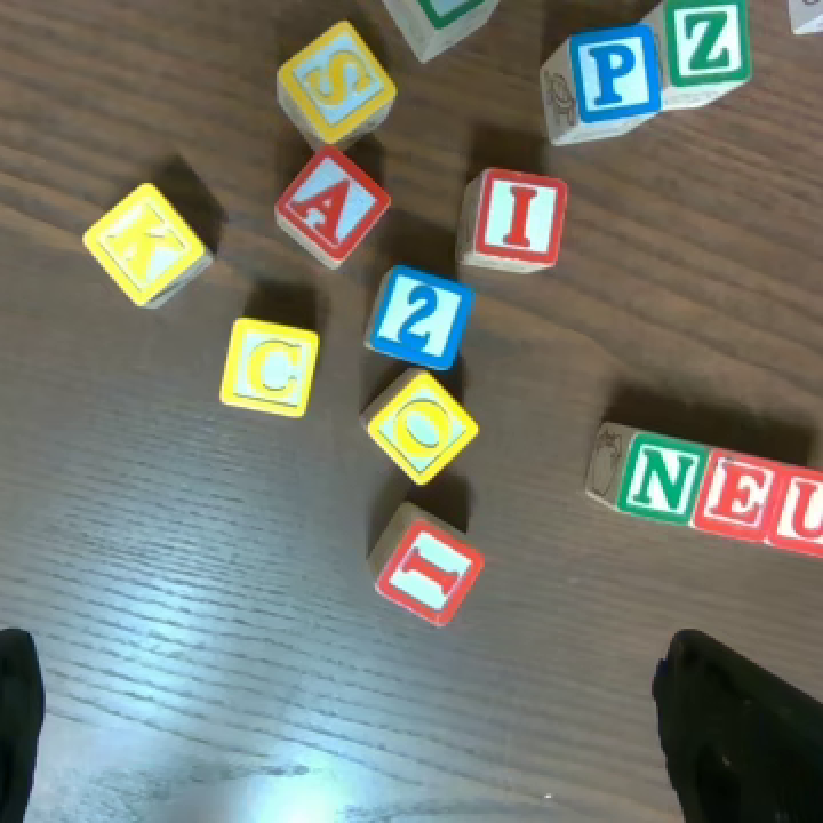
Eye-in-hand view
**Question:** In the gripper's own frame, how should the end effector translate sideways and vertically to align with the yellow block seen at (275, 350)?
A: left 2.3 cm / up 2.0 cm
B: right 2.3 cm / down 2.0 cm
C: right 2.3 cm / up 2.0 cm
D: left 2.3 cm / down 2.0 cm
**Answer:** D

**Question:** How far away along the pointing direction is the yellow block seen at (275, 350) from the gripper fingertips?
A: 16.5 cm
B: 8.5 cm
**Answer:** A

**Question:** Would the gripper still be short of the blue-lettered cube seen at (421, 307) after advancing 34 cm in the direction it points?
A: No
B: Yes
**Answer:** A

